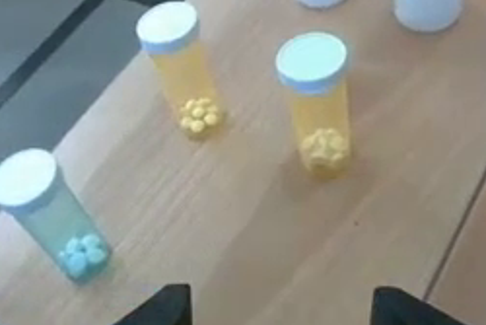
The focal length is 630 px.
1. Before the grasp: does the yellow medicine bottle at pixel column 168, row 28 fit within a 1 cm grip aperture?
Nope
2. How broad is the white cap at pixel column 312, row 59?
2.5 cm
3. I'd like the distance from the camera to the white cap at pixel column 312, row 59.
23.5 cm
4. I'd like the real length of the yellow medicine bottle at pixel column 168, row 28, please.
6.7 cm
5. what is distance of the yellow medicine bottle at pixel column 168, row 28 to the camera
26.4 cm
